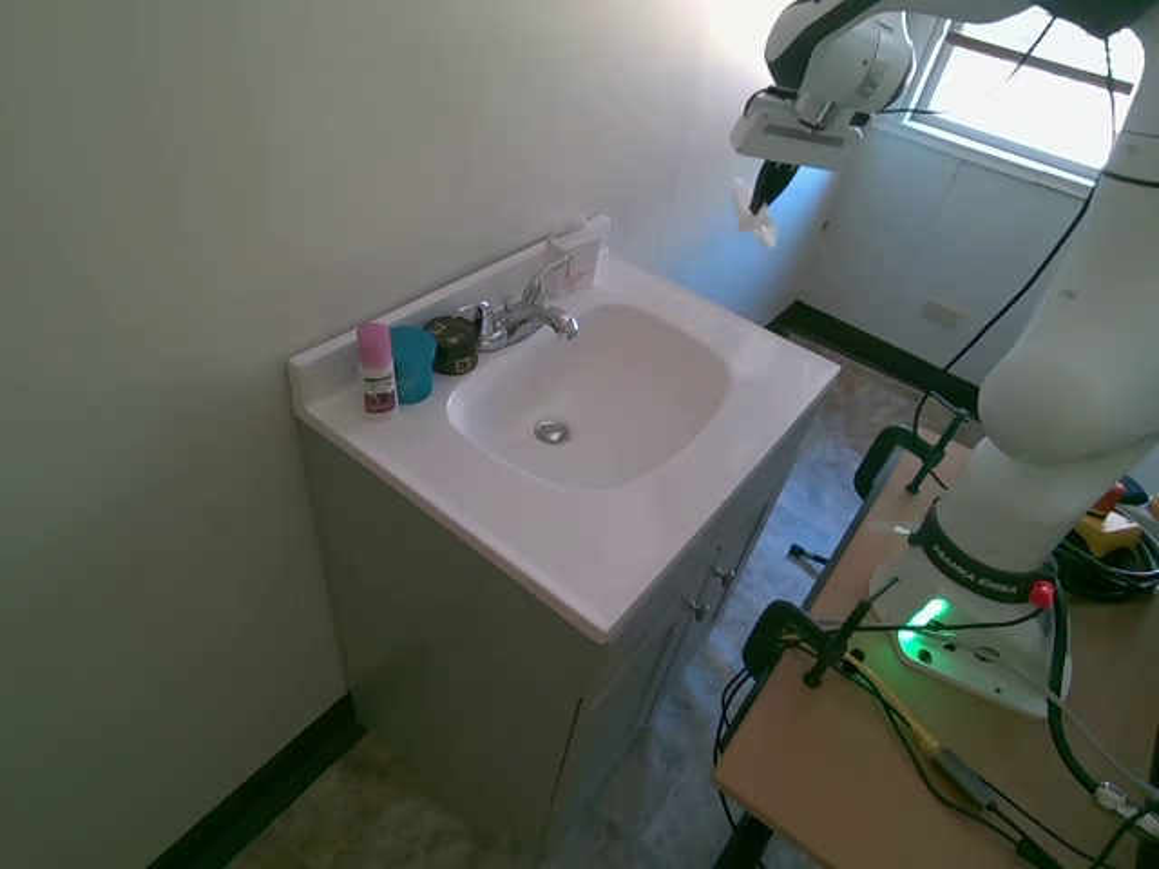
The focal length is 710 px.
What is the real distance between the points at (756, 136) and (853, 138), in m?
0.16
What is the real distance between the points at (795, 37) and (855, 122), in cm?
23.7
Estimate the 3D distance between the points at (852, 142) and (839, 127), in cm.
4.5
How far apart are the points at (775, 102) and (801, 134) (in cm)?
6.8
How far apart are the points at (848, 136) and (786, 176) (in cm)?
10.1
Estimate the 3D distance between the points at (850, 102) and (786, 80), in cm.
9.1
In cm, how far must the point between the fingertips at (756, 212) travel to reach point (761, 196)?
3.9
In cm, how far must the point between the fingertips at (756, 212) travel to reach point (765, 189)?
5.2
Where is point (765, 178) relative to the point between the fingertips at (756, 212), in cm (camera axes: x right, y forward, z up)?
0.1, -5.3, 3.7
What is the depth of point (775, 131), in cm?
103.8
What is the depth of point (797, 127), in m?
1.04
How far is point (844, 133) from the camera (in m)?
1.05
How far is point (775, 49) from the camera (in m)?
0.88
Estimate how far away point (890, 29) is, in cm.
88.0
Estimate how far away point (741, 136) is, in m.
1.03
